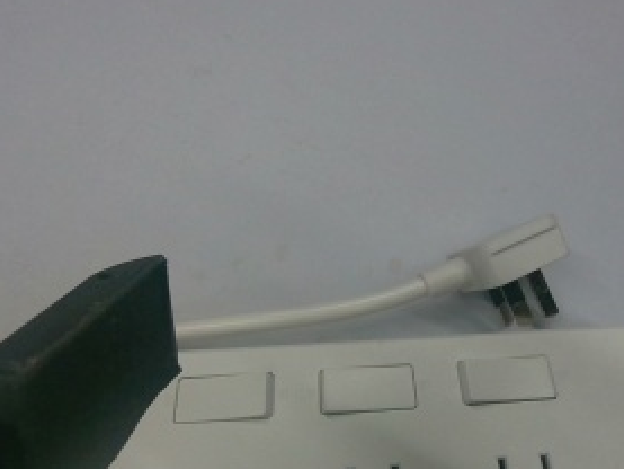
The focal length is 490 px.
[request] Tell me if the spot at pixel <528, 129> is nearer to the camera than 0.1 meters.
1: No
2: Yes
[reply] 1
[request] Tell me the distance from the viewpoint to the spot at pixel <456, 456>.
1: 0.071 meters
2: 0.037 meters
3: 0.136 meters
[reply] 3
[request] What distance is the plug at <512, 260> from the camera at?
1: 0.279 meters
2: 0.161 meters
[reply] 2
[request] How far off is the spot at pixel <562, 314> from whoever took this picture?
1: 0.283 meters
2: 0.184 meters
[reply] 2
